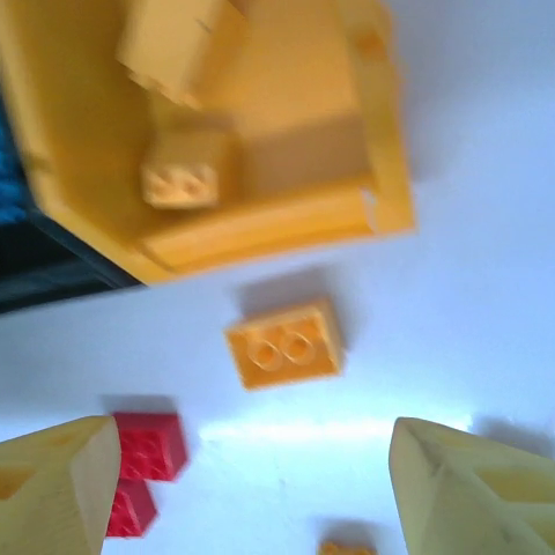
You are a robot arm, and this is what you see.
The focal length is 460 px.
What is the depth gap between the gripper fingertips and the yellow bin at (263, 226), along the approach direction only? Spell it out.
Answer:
Ninety-seven millimetres
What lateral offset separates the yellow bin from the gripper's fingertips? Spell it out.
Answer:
Right three millimetres
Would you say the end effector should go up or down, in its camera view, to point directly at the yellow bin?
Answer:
Up
